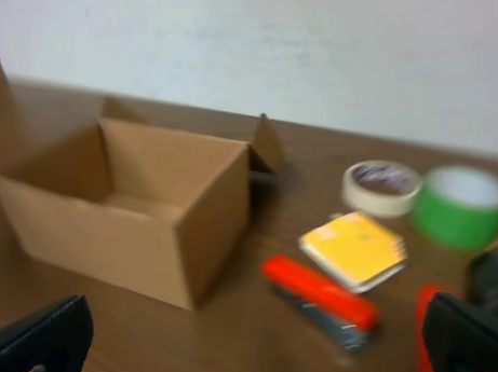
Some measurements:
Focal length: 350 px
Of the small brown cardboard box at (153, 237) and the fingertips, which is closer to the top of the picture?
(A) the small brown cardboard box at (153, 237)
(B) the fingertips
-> (A) the small brown cardboard box at (153, 237)
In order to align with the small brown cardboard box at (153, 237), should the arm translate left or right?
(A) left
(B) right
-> (A) left
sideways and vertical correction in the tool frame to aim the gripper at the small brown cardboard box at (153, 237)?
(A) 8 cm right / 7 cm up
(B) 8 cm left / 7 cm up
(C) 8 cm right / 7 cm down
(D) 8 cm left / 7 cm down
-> (D) 8 cm left / 7 cm down
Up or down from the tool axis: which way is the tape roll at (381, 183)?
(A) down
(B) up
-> (A) down
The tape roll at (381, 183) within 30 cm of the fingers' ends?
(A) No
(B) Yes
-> (A) No
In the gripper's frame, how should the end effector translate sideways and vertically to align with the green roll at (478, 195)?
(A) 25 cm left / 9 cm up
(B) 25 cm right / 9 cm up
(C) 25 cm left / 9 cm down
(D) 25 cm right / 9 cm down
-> (D) 25 cm right / 9 cm down
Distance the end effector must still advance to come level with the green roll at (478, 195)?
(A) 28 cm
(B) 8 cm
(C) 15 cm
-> (A) 28 cm
